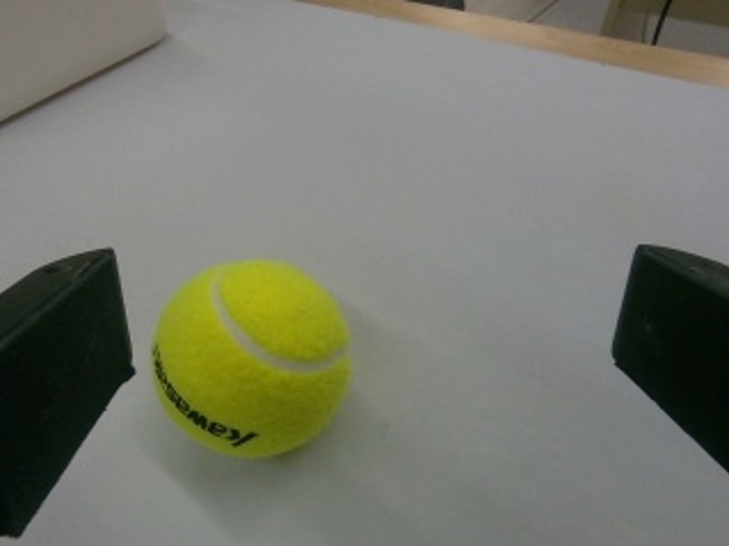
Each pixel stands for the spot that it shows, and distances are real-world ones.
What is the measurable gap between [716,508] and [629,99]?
265 mm

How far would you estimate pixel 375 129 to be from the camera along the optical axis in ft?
1.071

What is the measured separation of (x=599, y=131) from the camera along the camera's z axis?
31.4cm

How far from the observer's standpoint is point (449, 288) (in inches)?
9.06

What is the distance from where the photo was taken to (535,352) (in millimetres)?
206

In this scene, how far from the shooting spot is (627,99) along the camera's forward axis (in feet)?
1.109

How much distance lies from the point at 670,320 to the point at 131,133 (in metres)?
0.345

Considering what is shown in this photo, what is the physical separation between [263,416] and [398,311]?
9.5cm

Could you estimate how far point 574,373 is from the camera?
0.652ft

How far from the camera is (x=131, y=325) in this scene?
0.219 m

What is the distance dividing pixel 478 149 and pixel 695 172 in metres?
0.117

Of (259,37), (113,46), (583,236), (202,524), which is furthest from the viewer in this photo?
(259,37)

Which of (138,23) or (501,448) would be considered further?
(138,23)

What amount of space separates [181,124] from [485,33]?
285 mm

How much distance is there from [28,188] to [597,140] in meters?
0.350

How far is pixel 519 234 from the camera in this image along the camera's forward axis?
253mm

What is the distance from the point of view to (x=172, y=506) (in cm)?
16.6

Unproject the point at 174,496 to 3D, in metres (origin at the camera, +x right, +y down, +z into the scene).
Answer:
(-0.066, 0.078, 0.168)

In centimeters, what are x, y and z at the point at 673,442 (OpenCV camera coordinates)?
(10.8, 5.9, 17.9)

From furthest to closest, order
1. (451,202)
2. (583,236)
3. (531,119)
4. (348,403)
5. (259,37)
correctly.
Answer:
(259,37) > (531,119) > (451,202) > (583,236) > (348,403)

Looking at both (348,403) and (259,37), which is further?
(259,37)

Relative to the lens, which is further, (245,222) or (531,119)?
(531,119)

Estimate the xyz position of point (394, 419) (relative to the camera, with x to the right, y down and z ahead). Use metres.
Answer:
(0.011, 0.055, 0.187)
